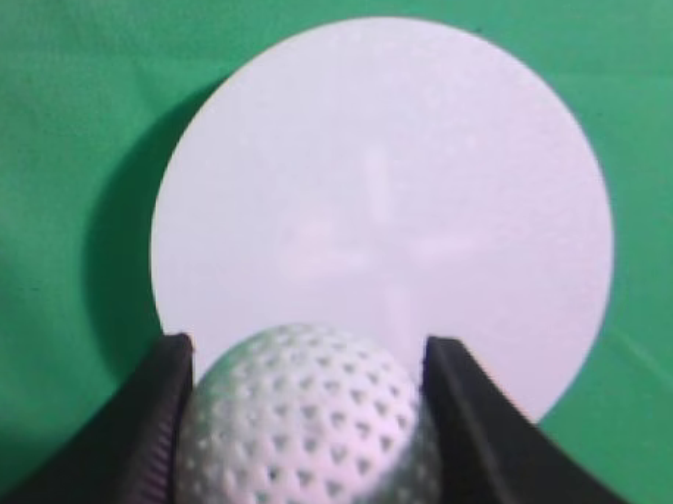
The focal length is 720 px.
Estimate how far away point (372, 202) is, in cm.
18.7
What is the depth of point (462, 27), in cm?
19.5
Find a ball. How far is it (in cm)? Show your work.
Location: (307, 457)
Endpoints: (177, 454), (438, 454)
Apparent size = 438 - 177 = 261 px
Physical size: about 3.5 cm
Depth = focal length * physical size / apparent size = 720 * 3.5 / 261 = 9.7 cm
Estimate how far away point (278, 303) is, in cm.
18.8
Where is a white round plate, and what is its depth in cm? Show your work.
Location: (382, 182)
Endpoints: (164, 178), (612, 237)
Apparent size = sqrt((612 - 164)^2 + (237 - 178)^2) = 452 px
Physical size: about 11.6 cm
Depth = focal length * physical size / apparent size = 720 * 11.6 / 452 = 18.5 cm
